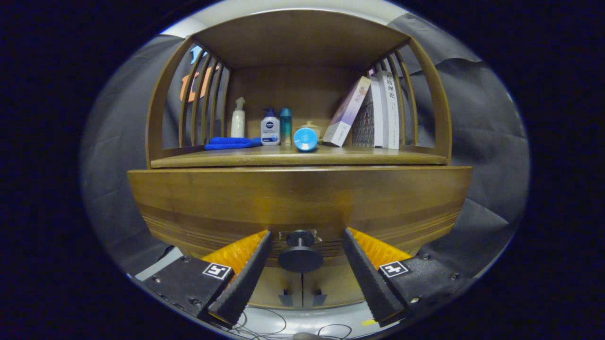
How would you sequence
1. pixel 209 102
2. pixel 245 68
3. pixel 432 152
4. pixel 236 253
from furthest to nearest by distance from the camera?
1. pixel 245 68
2. pixel 209 102
3. pixel 432 152
4. pixel 236 253

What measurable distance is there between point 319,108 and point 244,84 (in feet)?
1.021

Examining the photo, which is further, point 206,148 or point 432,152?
point 206,148

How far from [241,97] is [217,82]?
0.130 m

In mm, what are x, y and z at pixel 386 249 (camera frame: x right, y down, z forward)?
(63, 70, 93)

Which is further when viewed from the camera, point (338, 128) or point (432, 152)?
point (338, 128)

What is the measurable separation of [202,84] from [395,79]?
0.538 metres

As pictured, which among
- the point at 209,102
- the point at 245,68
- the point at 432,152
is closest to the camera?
the point at 432,152

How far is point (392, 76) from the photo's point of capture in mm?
301

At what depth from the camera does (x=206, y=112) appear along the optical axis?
32.9 centimetres

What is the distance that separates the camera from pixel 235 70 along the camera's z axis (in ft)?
1.350

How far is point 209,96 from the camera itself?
316 mm

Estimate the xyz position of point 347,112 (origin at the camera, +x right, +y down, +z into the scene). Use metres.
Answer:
(0.101, -0.169, 0.340)

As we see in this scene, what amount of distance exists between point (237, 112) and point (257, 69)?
0.233 m

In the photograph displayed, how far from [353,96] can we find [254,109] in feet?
1.114

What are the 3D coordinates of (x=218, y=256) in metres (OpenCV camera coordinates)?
(-0.066, 0.072, 0.081)

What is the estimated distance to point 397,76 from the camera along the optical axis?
28.6 cm

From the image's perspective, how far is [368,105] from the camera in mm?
368

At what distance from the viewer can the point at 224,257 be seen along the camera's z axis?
3.23 inches

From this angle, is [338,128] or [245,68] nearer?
[338,128]

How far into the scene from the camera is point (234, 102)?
45.8 cm

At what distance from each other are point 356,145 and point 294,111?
0.833ft

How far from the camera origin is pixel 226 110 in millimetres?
458
